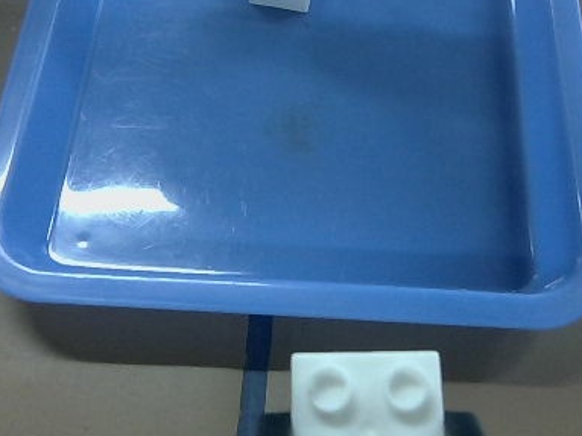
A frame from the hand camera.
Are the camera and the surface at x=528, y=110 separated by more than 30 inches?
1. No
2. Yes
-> 1.
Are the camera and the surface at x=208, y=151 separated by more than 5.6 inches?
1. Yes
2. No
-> 1.
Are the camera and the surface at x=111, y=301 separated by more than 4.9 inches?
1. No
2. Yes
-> 2.
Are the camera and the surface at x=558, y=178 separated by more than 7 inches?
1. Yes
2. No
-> 1.
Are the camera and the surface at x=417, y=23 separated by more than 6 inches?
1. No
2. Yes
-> 2.
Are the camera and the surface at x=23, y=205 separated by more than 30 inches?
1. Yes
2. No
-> 2.
